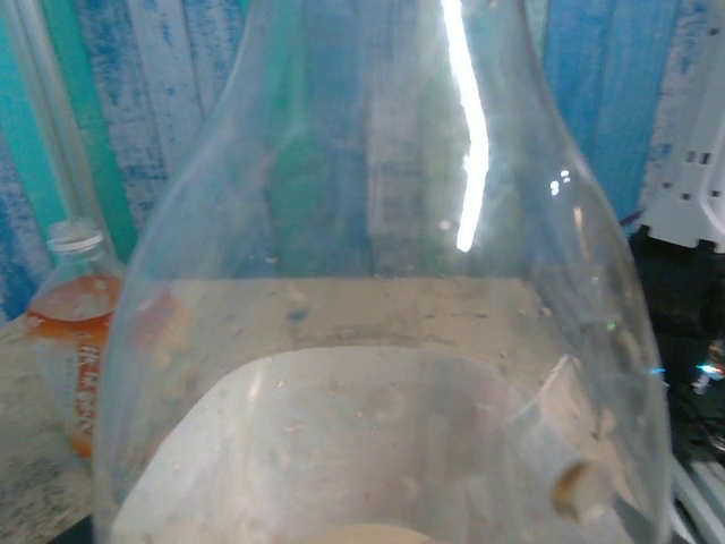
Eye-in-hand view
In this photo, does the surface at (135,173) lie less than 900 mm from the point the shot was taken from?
Yep.

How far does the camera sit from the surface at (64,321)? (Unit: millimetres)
Looks like 299 mm.

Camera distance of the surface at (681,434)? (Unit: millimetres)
I'd say 362 mm.

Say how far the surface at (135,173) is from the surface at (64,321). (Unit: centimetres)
Looks like 48.7 cm.

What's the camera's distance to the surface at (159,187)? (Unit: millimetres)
About 716 mm from the camera.

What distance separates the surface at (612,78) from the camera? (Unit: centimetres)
About 60.1 cm from the camera.

